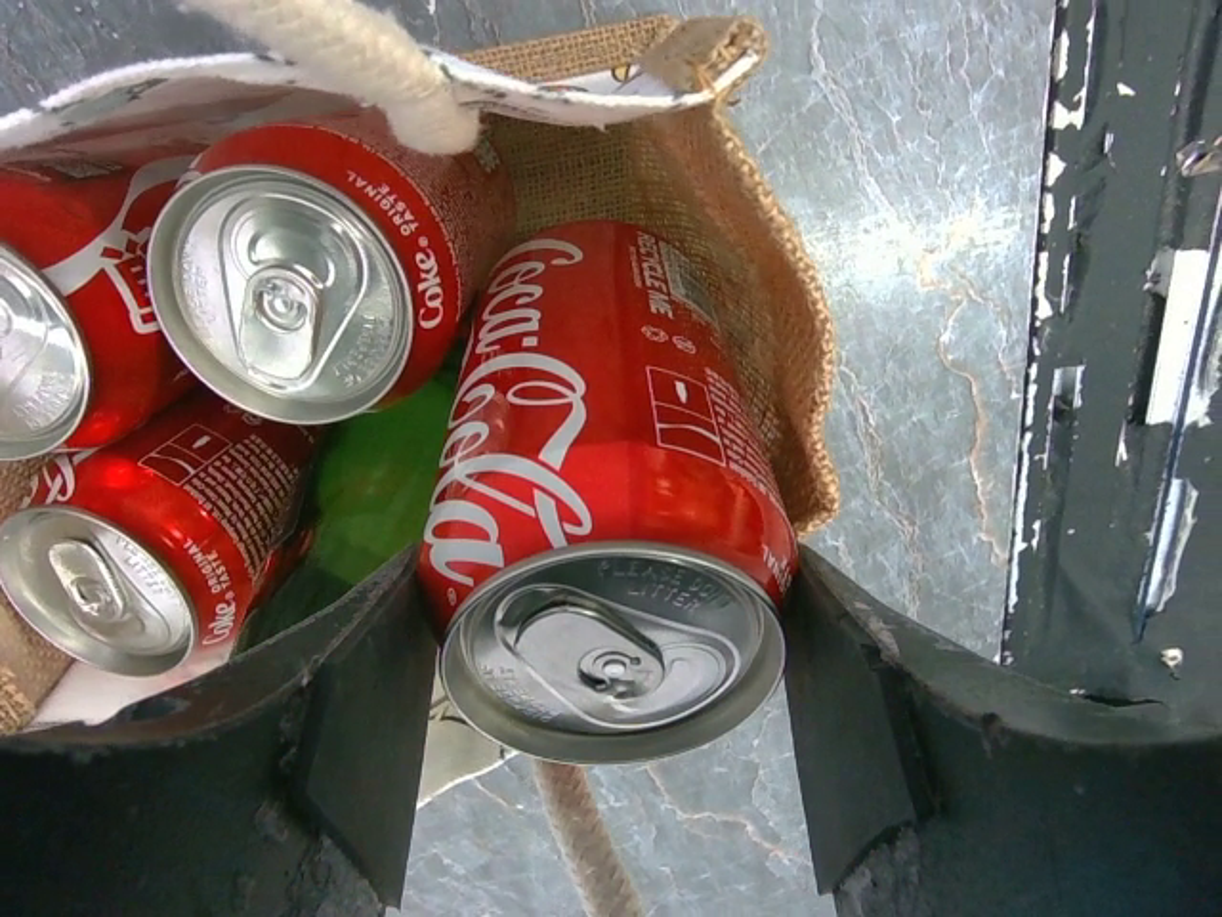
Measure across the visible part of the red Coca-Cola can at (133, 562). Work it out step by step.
Actual size ≈ 7.5 cm
Edge pixels: (99, 667), (187, 400)
Size in the image = √((187 − 99)² + (667 − 400)²) = 281 px
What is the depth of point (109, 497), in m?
0.176
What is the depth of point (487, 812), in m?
0.414
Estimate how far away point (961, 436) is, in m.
0.299
